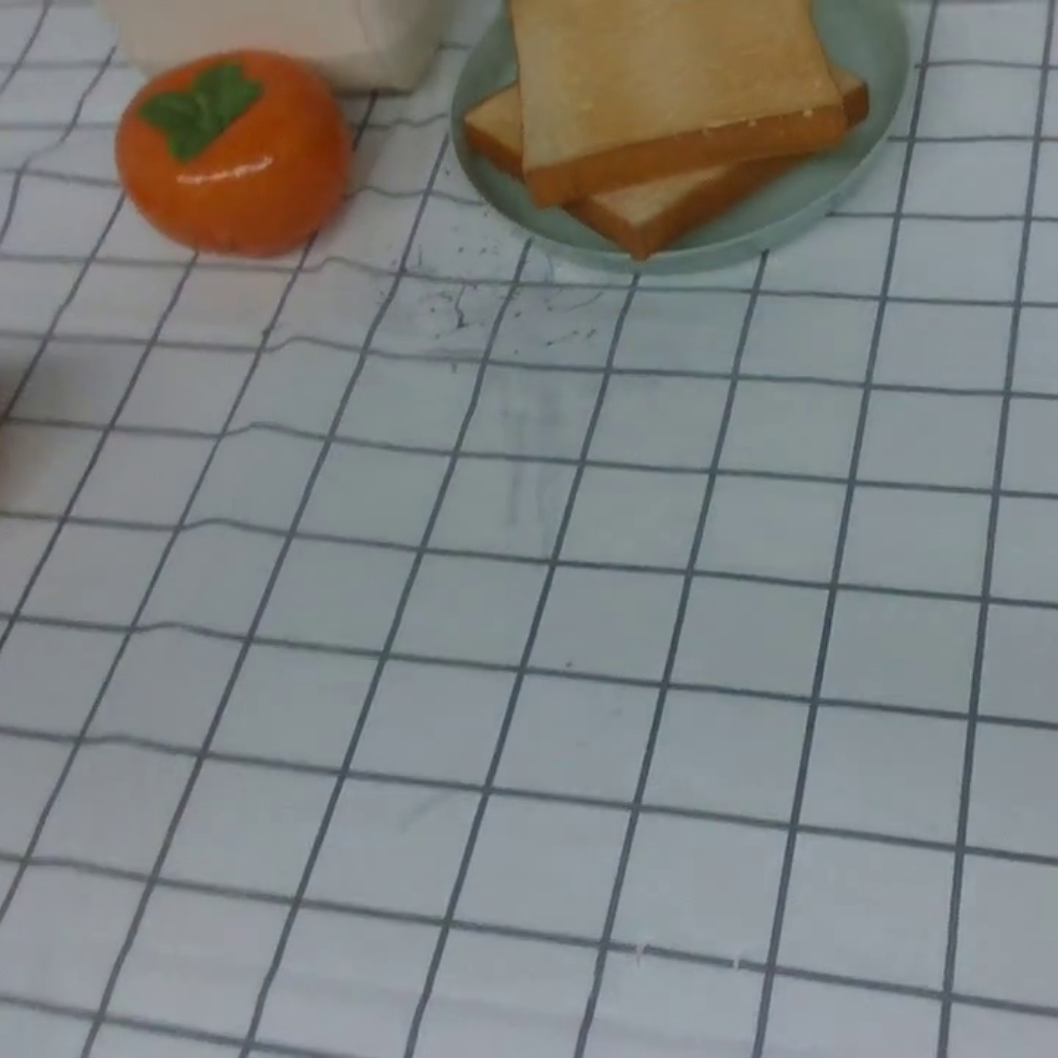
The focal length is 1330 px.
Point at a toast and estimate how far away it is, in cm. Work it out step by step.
Location: (676, 85)
Opposite edges: (521, 104), (830, 76)
Apparent size = √((830 − 521)² + (104 − 76)²) = 310 px
Real size ≈ 11.5 cm
Distance = focal length × real size ÷ apparent size = 1330 × 11.5 ÷ 310 = 49.3 cm
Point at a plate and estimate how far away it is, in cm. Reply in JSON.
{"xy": [866, 49], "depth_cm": 53.6}
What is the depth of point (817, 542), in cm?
43.5
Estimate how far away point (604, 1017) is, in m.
0.367
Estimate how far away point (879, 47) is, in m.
0.533
